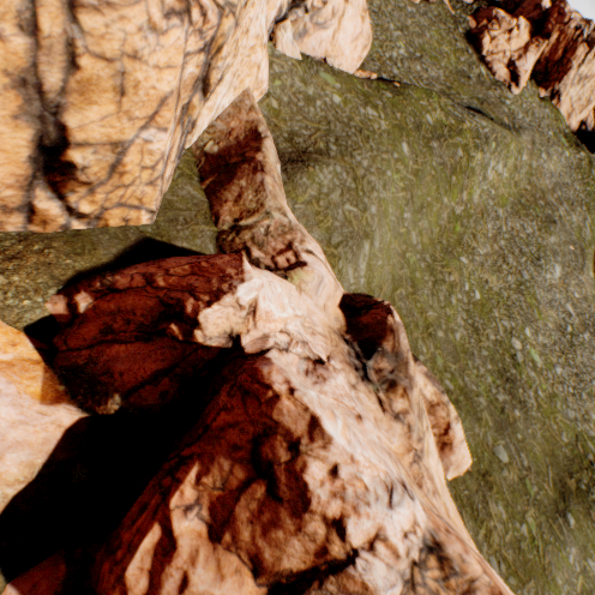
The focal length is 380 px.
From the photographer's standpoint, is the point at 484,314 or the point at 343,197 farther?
the point at 484,314

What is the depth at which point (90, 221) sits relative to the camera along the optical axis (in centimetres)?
1509

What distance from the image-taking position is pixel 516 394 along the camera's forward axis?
31144mm

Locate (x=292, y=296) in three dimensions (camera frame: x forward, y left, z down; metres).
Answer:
(16.91, 0.26, 0.01)

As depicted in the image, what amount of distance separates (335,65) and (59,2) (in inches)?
1132

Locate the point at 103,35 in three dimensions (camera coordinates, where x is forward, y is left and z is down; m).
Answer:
(9.81, 4.84, -6.49)

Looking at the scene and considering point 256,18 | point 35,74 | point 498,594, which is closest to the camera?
point 35,74

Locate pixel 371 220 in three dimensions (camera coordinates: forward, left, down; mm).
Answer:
(25876, -4845, -5063)

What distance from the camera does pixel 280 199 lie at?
825 inches

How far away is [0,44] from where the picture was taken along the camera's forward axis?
8.60m

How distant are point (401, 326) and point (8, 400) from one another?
17195 mm

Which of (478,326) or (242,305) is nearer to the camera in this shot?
(242,305)

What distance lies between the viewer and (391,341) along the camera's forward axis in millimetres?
19912

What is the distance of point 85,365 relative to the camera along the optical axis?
11.5 metres

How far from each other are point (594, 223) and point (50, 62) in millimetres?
75915

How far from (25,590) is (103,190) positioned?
12.2 m

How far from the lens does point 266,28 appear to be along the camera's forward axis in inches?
895

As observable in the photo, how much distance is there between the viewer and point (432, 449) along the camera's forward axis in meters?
20.0

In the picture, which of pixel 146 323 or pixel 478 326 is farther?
pixel 478 326

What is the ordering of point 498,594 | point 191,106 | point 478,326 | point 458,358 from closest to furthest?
point 498,594, point 191,106, point 458,358, point 478,326

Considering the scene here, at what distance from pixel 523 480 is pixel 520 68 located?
64.3m

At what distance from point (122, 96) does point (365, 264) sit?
16728 millimetres

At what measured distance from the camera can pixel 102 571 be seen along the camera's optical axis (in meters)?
8.74
